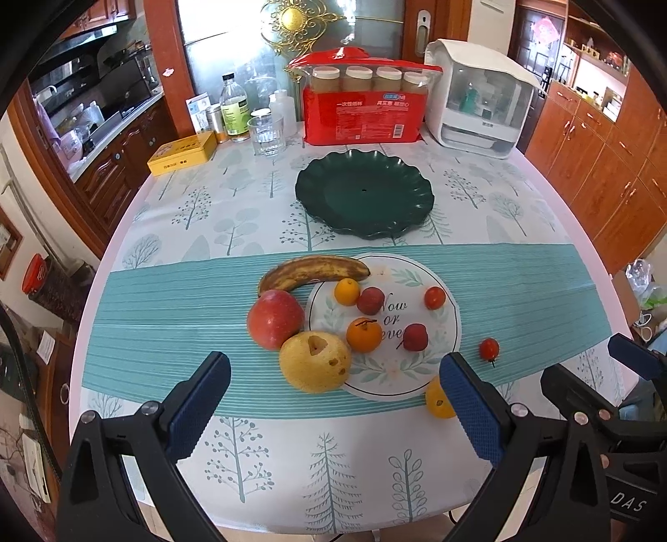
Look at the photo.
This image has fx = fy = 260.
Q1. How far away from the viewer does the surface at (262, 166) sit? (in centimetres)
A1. 50.2 cm

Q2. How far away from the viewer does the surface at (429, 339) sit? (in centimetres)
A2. 29.8 cm

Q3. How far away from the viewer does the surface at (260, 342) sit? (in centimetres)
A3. 25.7 cm

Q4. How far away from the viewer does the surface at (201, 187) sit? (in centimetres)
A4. 47.5 cm

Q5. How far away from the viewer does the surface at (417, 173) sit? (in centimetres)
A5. 44.1 cm

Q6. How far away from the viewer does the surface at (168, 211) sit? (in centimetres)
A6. 43.9 cm

